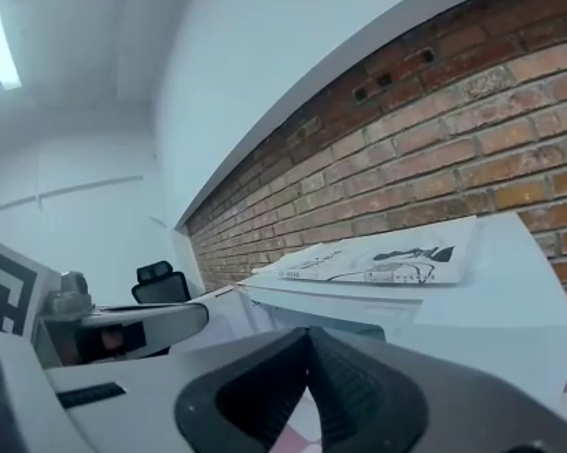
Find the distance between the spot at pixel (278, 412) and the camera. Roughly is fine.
The camera is 8 cm from the spot at pixel (278, 412).
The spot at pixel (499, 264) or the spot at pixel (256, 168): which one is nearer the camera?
the spot at pixel (499, 264)
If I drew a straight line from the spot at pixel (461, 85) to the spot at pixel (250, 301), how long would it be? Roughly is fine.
Roughly 62 cm in a straight line.
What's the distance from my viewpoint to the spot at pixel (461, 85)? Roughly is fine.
28 cm.
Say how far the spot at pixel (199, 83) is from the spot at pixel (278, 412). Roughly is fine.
Close to 129 cm.
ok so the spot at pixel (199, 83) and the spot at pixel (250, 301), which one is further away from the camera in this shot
The spot at pixel (199, 83) is the farther one.
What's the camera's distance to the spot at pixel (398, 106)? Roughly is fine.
Depth: 40 cm.
